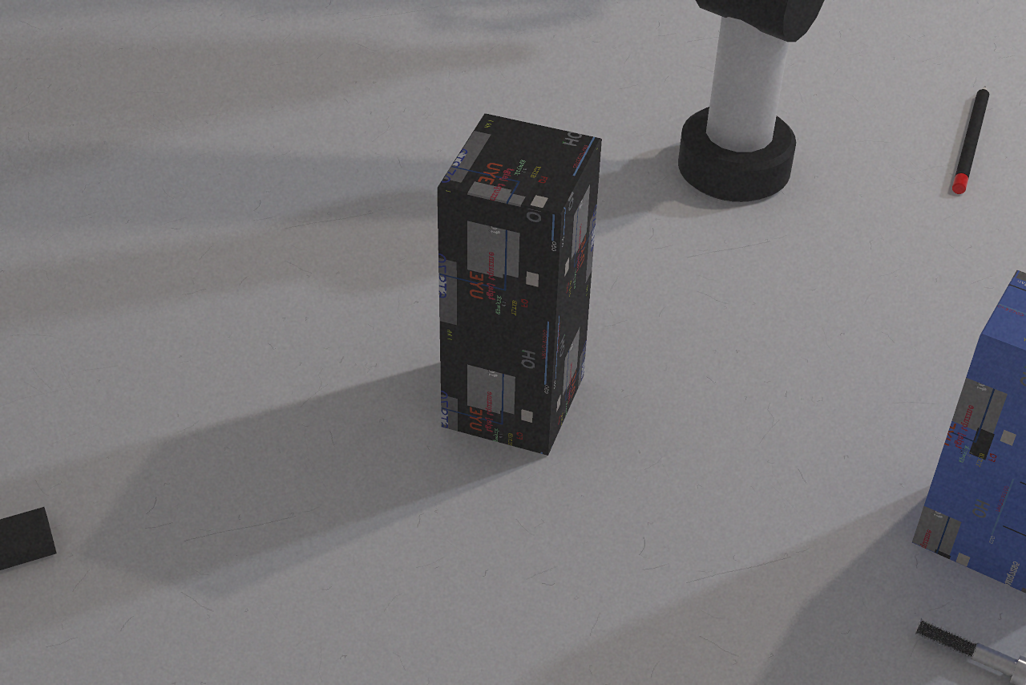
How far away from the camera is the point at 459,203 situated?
77.6cm

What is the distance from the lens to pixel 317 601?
2.632 ft

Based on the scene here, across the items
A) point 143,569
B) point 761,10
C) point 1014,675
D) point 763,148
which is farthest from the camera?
point 763,148

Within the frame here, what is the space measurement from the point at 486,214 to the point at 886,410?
12.19 inches

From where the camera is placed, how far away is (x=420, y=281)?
100.0cm

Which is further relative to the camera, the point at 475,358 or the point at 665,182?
the point at 665,182

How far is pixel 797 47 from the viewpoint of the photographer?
48.45 inches

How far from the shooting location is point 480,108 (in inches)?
45.46

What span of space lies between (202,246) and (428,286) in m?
0.17

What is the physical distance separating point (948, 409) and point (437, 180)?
0.40m

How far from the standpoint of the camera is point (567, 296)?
0.82 meters

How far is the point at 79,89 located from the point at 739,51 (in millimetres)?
526

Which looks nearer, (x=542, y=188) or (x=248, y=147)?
(x=542, y=188)

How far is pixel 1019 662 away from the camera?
2.509 ft

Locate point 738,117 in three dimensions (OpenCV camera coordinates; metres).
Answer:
(0.161, -0.161, 1.040)

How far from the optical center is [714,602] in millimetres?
808

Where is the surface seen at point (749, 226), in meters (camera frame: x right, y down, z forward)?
(0.171, -0.084, 1.052)
